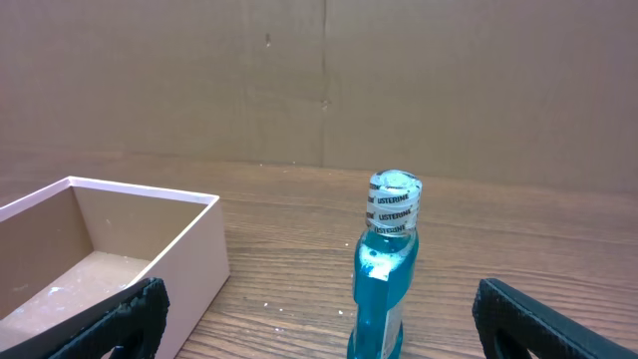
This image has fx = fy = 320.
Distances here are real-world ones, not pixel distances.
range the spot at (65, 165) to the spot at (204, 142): 28.2 cm
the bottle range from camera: 18.6 cm
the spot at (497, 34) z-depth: 48.9 cm
